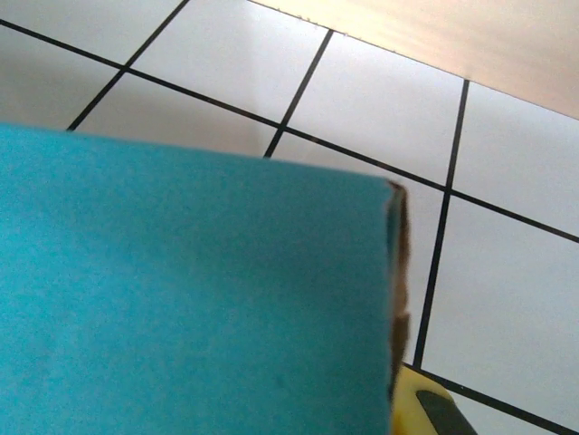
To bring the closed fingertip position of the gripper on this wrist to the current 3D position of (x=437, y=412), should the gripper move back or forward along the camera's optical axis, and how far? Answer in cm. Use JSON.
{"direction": "back", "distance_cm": 3.7}

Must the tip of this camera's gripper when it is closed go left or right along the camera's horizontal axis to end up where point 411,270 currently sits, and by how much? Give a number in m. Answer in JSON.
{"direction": "right", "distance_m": 0.058}

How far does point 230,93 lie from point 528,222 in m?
0.185

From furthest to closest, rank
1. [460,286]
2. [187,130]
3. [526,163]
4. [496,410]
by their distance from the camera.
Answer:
1. [526,163]
2. [187,130]
3. [460,286]
4. [496,410]

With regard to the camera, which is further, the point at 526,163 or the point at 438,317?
the point at 526,163

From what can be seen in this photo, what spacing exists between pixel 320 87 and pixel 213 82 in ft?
0.214

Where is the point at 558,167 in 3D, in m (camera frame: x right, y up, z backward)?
(0.166, 0.033, -0.218)

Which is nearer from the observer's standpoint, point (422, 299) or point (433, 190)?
point (422, 299)

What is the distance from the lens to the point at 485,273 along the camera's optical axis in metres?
0.179

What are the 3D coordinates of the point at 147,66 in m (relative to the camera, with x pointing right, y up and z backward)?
(-0.084, 0.092, -0.212)

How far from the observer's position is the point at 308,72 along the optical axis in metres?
0.227

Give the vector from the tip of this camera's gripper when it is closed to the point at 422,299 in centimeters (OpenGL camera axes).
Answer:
(6.1, -0.2, -7.5)

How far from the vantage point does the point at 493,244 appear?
0.187 m

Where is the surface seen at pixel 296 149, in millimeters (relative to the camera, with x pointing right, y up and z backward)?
(4, 40, -198)

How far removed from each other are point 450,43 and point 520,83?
2.15 inches

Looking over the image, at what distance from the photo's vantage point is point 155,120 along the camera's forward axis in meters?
0.195

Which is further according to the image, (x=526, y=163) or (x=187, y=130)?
(x=526, y=163)

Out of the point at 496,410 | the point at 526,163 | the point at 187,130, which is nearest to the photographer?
the point at 496,410

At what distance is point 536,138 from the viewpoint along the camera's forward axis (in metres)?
0.227

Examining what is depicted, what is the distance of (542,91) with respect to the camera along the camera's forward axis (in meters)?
0.232

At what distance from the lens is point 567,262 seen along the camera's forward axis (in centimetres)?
18.8

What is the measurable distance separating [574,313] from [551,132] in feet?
0.396

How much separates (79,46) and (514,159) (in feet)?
0.892

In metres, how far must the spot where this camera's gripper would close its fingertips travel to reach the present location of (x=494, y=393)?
0.113

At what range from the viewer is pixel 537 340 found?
0.547 feet

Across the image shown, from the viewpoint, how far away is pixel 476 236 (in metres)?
0.188

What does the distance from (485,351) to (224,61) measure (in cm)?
21.3
